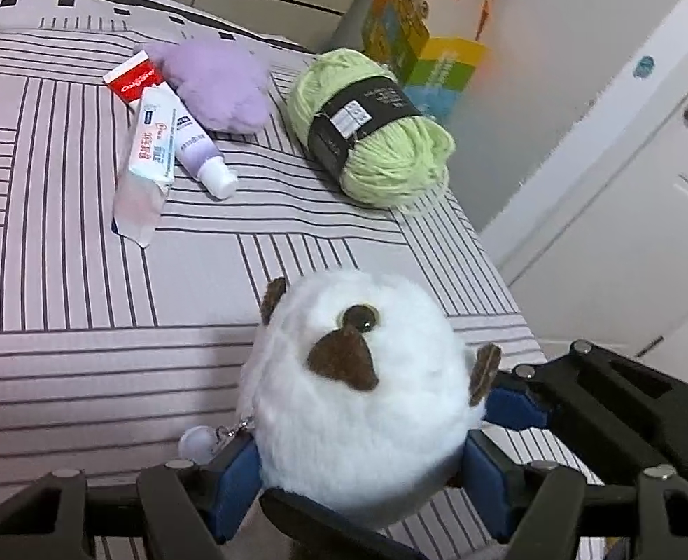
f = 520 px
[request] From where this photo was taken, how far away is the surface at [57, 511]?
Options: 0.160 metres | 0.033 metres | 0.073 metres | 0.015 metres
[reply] 0.073 metres
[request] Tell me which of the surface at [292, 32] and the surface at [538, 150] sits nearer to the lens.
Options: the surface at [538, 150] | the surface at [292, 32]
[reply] the surface at [538, 150]
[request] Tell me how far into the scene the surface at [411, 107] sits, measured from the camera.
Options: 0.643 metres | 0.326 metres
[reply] 0.326 metres
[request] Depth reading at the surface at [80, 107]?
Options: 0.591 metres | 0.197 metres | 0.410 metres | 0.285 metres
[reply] 0.285 metres
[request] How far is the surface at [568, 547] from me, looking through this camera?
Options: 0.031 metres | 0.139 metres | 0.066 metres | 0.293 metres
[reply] 0.066 metres
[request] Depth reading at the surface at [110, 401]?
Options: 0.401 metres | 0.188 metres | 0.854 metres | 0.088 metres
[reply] 0.188 metres
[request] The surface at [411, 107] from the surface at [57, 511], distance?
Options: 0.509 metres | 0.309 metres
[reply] 0.309 metres
